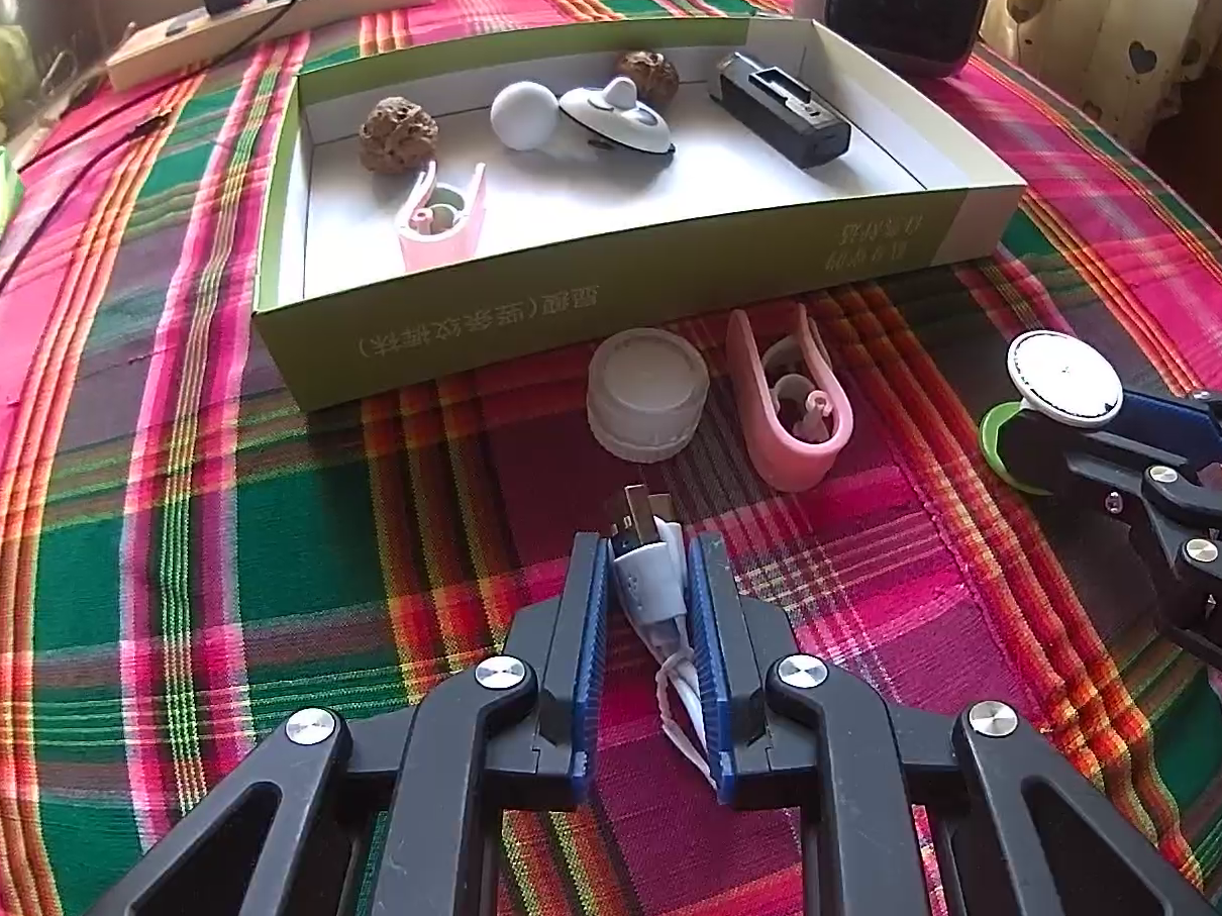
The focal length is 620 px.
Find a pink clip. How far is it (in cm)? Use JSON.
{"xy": [793, 404], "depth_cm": 14.8}
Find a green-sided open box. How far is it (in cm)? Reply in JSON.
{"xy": [606, 303], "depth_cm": 15.4}
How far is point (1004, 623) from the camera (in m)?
0.125
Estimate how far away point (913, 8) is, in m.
0.279
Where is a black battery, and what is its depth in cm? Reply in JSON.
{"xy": [783, 111], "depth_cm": 22.5}
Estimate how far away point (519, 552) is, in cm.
12.9
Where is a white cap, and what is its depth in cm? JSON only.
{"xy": [646, 394], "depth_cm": 13.7}
